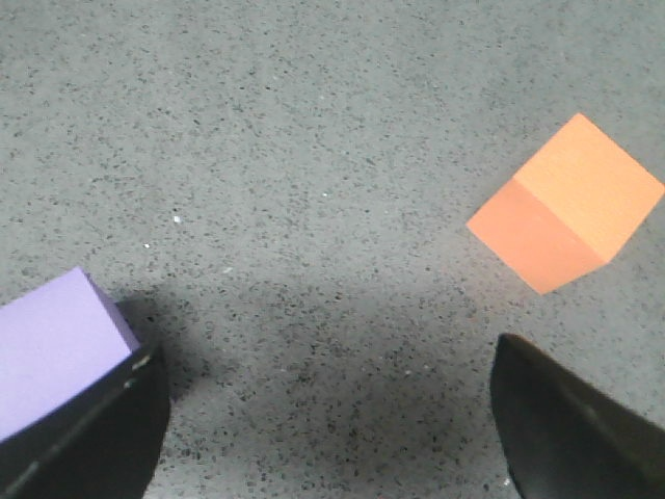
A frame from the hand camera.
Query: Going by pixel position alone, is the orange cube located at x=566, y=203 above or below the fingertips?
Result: above
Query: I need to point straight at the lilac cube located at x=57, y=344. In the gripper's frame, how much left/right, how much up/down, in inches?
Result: left 4.1 in, down 1.3 in
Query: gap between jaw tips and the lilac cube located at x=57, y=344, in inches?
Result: 5.1 in
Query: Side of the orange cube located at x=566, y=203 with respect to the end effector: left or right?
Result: right
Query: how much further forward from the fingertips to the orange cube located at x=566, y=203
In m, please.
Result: 0.142 m
